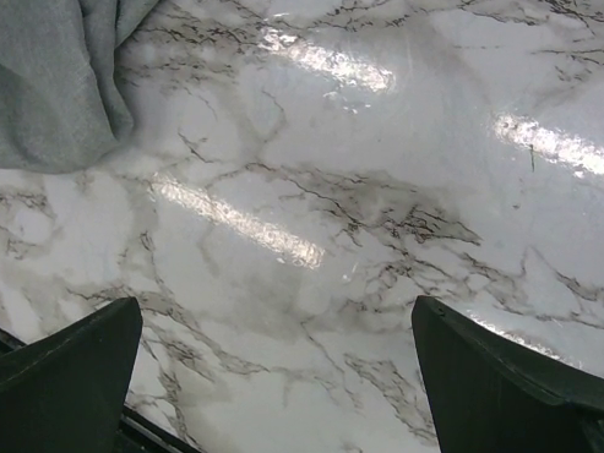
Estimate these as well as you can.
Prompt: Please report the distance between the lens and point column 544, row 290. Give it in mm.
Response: Maybe 243 millimeters.

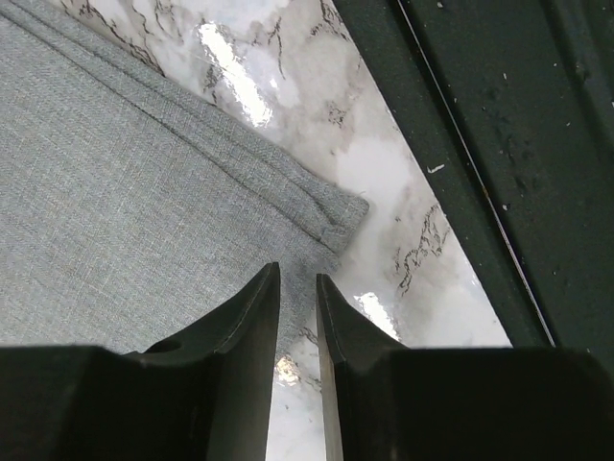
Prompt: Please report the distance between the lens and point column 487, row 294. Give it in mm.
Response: Maybe 163 millimeters.

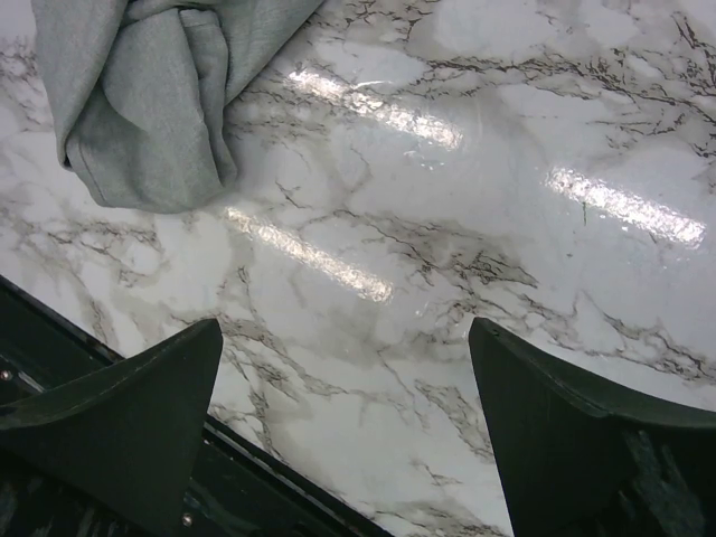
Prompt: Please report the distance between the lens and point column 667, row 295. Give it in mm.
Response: Maybe 237 millimeters.

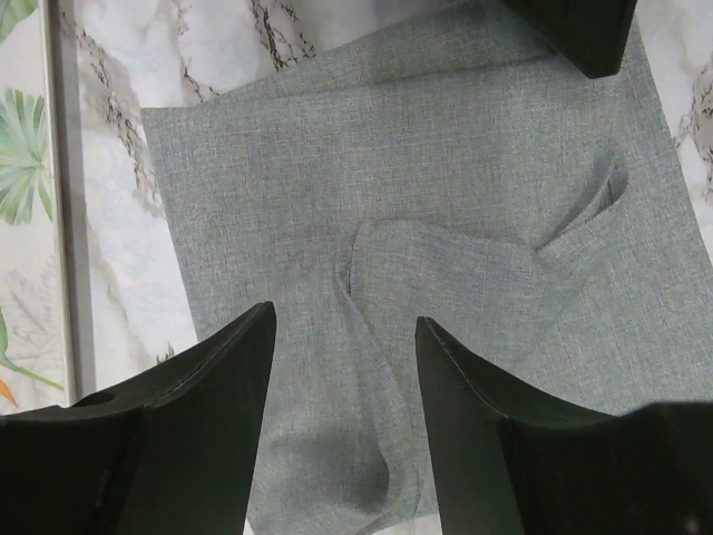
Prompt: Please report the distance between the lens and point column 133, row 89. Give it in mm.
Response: Maybe 234 millimeters.

